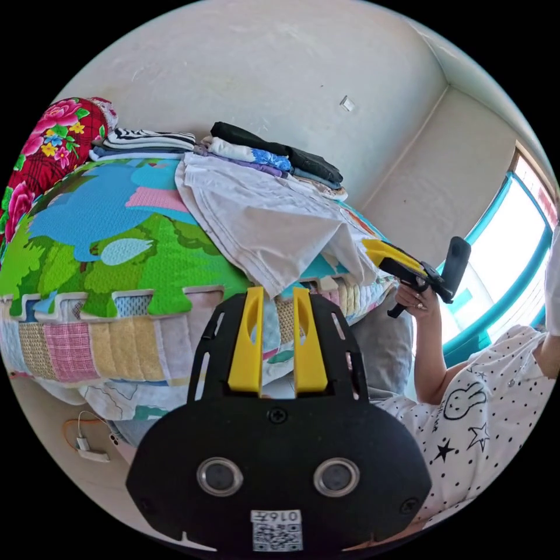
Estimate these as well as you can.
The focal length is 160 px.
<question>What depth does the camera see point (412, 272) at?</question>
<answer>20.5 cm</answer>
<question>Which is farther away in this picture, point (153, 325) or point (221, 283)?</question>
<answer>Point (221, 283)</answer>
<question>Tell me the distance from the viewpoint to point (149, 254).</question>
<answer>16.9 cm</answer>
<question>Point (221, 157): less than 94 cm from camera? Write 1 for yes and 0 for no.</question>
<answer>1</answer>
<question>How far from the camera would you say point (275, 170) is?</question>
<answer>68.0 cm</answer>
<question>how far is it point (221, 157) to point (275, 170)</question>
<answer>25.8 cm</answer>
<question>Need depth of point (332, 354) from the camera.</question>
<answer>7.2 cm</answer>
